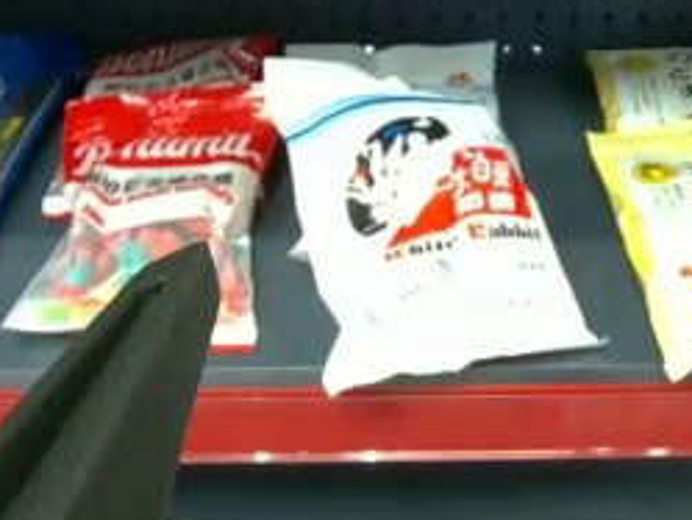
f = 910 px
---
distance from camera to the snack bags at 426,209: 41.2 centimeters
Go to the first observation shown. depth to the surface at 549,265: 39.7 centimeters
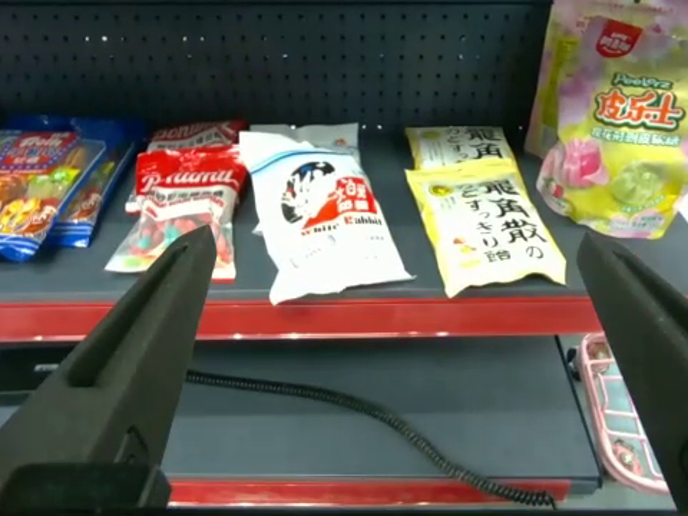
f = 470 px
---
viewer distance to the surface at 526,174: 50.7 centimeters
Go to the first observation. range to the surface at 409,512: 69.4 centimeters
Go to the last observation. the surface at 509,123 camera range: 55.1 centimeters
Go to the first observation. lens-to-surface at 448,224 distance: 40.2 centimeters
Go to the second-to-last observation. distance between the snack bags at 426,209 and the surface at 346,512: 36.2 centimeters
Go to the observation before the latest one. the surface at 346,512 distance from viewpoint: 70.2 centimeters
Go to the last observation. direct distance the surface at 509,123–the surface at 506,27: 10.8 centimeters
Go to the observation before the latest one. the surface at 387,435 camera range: 39.2 centimeters
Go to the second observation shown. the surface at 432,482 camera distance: 59.6 centimeters
